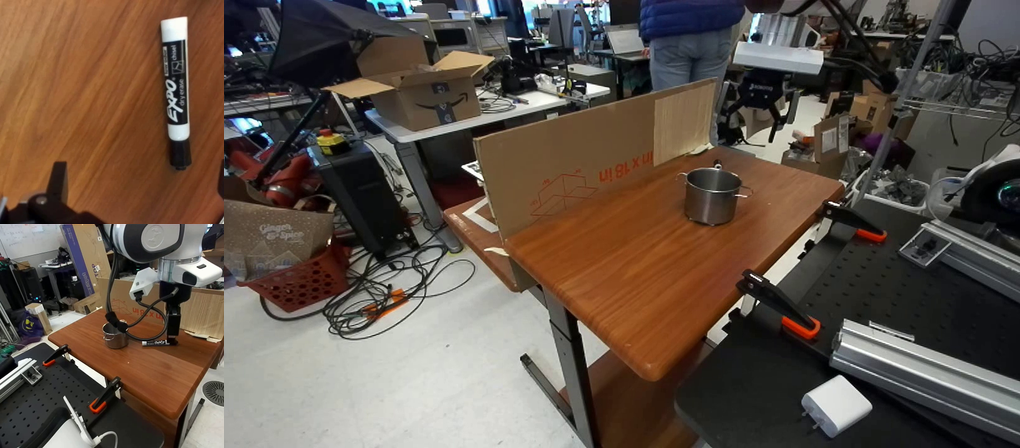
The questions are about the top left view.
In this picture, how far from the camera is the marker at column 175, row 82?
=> Maybe 8.4 inches.
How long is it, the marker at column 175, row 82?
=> Approximately 4.7 inches.
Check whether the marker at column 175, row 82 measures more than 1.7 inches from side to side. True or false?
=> False
